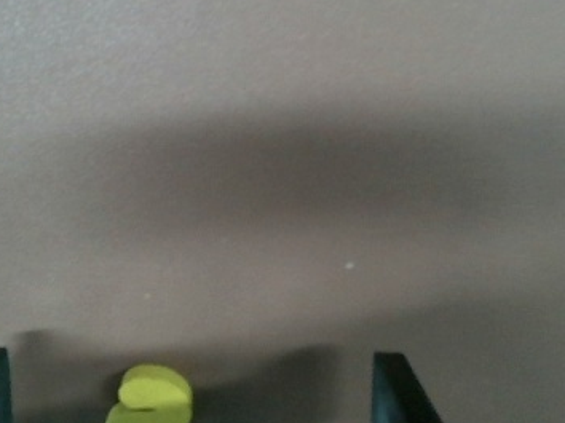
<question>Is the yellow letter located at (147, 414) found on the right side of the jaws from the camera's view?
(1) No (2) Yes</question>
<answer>1</answer>
